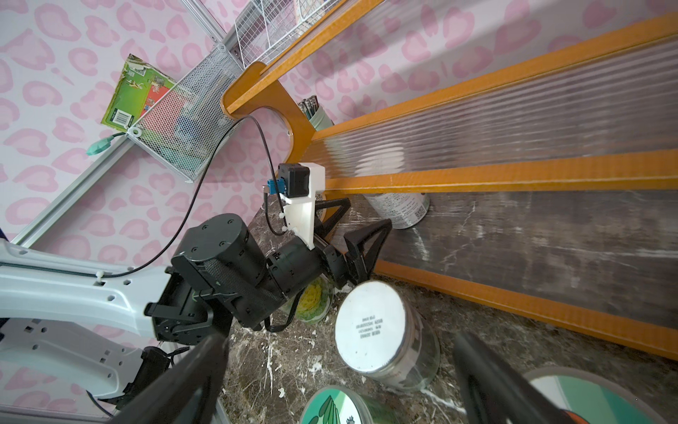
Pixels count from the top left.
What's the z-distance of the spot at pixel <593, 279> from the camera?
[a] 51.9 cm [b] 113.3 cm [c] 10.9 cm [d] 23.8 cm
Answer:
[d]
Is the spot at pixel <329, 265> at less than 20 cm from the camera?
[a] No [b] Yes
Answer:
[a]
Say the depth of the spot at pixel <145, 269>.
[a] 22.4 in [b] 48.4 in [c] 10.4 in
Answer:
[c]
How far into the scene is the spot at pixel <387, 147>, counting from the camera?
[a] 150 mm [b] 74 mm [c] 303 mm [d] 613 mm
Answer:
[c]
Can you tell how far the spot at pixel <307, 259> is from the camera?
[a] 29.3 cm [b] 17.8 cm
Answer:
[a]
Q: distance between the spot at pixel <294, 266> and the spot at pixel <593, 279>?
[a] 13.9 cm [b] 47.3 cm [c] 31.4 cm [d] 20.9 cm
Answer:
[c]
